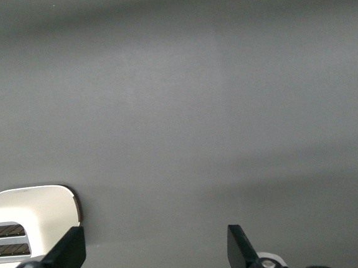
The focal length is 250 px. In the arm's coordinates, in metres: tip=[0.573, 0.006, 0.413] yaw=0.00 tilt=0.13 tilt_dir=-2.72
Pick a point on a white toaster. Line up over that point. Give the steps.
White toaster: at (26, 212)
Going straight down, the gripper lands at: (189, 150)
Offset right in the picture: about -0.315 m
Offset up in the picture: about -0.104 m
Picture right, in the arm's axes = (cos(yaw), sin(yaw)) = (cos(0.00), sin(0.00)) = (1.000, 0.000)
Picture up, in the arm's axes = (-sin(yaw), cos(yaw)) = (0.000, 1.000)
Move = offset right * picture right + offset up * picture up = -0.315 * (1.000, 0.000) + (-0.104) * (0.000, 1.000) = (-0.315, -0.104) m
Goal = tip + move = (0.573, 0.006) + (-0.315, -0.104) = (0.258, -0.098) m
Length of the move = sqrt((-0.315)^2 + (-0.104)^2) = 0.332 m
Lined up already (within 0.02 m)? 0.332 >= 0.02, so no
